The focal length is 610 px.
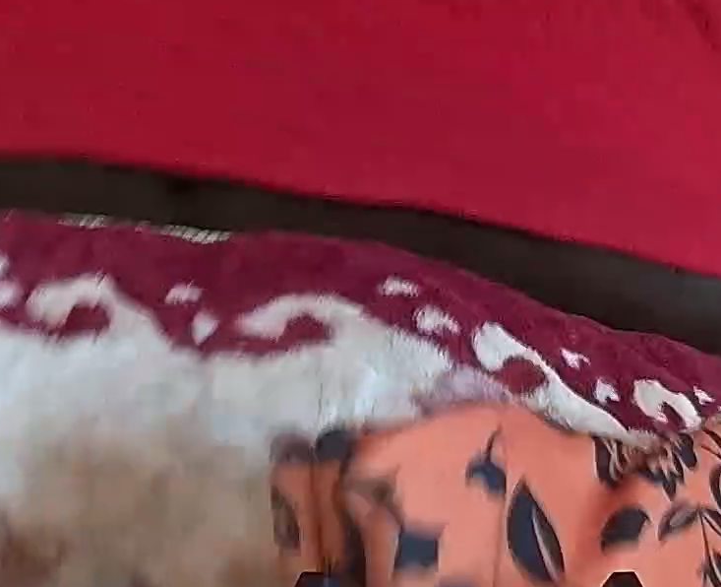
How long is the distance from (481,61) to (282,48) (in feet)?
0.400

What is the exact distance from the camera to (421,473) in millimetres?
147

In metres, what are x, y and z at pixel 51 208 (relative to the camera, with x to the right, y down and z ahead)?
(-0.186, -0.059, 0.330)

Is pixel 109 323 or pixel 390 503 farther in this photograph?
pixel 109 323

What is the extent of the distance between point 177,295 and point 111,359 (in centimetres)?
5.3

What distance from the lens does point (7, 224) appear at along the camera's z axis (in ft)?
0.992

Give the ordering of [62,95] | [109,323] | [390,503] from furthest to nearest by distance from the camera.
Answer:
[62,95]
[109,323]
[390,503]

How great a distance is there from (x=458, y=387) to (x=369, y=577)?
14.6 centimetres

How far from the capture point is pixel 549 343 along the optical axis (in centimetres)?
33.4

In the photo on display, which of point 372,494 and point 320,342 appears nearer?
point 372,494

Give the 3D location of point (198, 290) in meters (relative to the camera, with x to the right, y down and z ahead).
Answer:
(-0.082, -0.004, 0.298)

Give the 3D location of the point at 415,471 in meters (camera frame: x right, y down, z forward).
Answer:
(0.014, 0.045, 0.147)

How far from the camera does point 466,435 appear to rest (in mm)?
162

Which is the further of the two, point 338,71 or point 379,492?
point 338,71

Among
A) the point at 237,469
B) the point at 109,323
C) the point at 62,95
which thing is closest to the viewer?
the point at 237,469

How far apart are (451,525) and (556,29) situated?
34.4 cm

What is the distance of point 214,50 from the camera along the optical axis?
0.333 m

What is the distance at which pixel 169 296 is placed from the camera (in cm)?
29.0

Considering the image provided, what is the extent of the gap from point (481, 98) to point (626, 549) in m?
0.290

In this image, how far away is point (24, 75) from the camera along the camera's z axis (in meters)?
0.309

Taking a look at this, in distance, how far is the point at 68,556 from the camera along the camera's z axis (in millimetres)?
185

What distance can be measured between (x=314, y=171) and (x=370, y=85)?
0.204 feet

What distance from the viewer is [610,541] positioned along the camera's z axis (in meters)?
0.159
